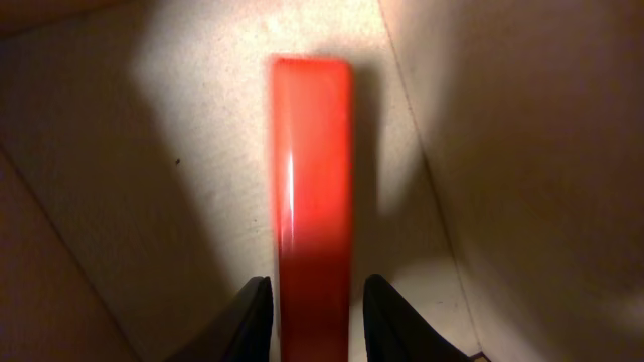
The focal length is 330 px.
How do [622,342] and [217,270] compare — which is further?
[217,270]

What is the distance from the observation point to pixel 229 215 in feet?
0.382

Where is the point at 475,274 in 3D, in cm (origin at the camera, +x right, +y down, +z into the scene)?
(6.0, 3.6, 12.5)

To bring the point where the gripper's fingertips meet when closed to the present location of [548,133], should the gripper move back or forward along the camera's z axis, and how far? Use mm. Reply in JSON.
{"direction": "back", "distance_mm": 27}

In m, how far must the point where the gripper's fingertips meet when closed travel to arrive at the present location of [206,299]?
0.051

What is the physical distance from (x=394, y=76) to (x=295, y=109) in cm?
5.1

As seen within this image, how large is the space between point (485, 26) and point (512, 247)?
0.203 ft

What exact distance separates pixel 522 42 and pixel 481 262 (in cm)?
7.9

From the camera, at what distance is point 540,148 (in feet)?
0.232

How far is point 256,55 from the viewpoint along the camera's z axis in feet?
0.346

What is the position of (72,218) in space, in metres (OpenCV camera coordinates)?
(-0.082, 0.013, 0.107)

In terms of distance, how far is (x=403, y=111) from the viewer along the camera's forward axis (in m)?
0.120

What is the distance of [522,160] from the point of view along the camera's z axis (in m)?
0.077

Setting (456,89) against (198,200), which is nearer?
(456,89)

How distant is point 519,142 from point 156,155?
4.16 inches

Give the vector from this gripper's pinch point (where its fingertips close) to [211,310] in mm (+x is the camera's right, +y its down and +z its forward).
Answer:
(-40, 15, 29)

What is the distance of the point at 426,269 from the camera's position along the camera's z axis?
137 millimetres

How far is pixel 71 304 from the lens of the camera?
0.104 m

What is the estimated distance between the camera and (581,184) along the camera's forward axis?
65mm

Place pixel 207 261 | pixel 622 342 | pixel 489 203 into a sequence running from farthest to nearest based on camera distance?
1. pixel 207 261
2. pixel 489 203
3. pixel 622 342

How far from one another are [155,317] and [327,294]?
73 millimetres

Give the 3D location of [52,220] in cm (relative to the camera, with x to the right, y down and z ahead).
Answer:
(-8.7, 1.4, 10.6)

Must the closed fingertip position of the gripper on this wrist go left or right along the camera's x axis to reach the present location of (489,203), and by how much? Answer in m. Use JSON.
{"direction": "right", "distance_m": 0.051}

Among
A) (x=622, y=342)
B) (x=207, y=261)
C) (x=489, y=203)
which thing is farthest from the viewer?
(x=207, y=261)

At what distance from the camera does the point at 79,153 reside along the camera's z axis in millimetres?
103

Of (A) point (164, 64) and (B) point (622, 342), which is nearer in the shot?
(B) point (622, 342)

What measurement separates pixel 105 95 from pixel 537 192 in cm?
12.5
